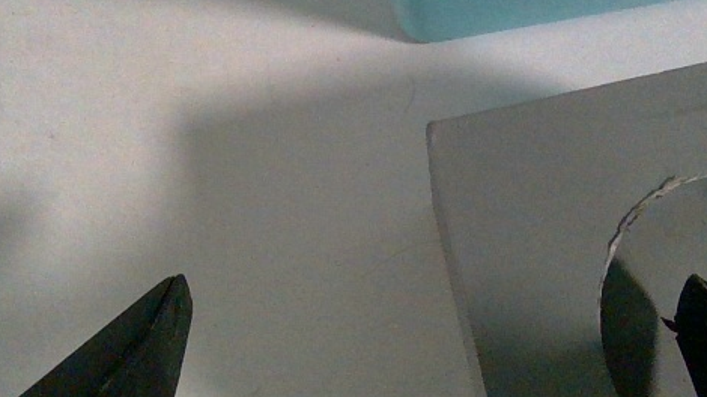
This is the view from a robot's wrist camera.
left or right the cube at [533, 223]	Right
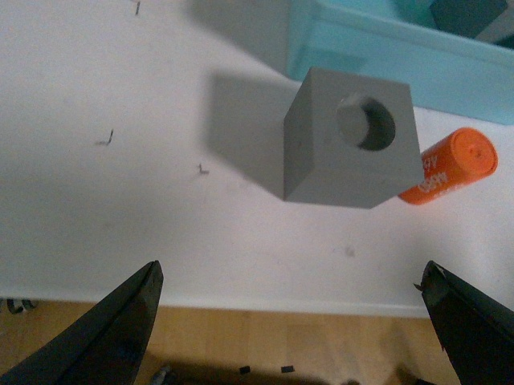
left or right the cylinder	Right
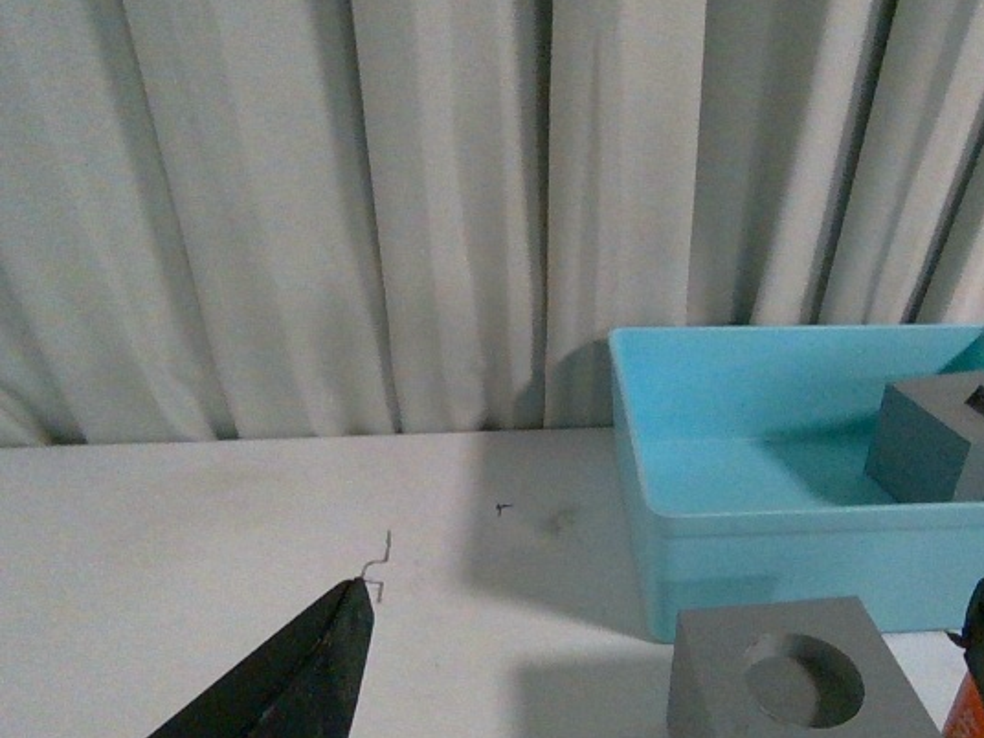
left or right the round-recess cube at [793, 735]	Right
